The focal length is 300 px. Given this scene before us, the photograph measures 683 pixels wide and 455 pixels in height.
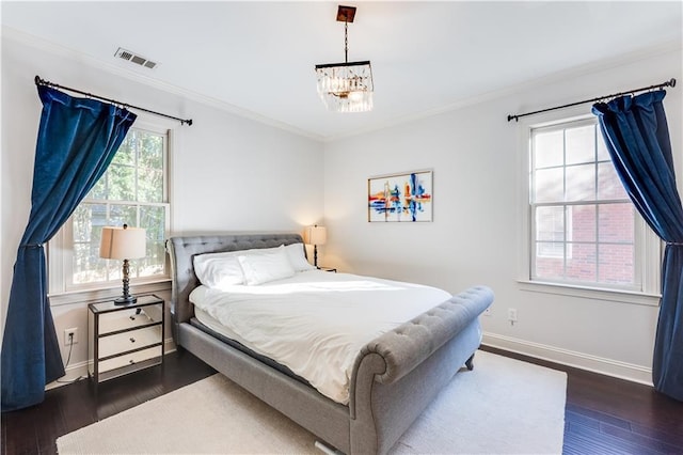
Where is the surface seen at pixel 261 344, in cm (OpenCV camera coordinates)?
(-55, 81, 204)

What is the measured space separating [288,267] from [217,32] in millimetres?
2340

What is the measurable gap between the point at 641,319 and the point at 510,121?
215cm

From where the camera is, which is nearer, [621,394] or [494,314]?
[621,394]

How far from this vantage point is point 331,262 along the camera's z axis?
488 centimetres

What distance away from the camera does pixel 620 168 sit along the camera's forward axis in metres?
2.51

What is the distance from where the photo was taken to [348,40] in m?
2.32

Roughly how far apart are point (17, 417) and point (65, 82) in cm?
256

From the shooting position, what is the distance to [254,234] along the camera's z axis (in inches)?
152

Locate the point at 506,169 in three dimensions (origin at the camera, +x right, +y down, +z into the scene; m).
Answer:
(1.77, -0.63, 3.18)

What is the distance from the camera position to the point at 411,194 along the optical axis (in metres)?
3.91

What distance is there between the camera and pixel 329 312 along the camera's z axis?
2068 millimetres

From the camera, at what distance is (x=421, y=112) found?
12.4 feet

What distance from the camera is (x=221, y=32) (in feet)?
7.39

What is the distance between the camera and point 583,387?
2.43 metres

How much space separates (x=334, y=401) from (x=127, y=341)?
212 centimetres

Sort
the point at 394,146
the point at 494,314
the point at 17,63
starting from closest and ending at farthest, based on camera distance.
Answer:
the point at 17,63 → the point at 494,314 → the point at 394,146

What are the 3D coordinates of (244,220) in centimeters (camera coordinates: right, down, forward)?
(-125, -9, 382)

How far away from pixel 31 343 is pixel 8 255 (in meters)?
0.69

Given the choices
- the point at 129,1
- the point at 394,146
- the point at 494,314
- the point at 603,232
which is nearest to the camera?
the point at 129,1

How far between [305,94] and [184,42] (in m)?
1.28

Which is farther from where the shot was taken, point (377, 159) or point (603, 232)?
point (377, 159)
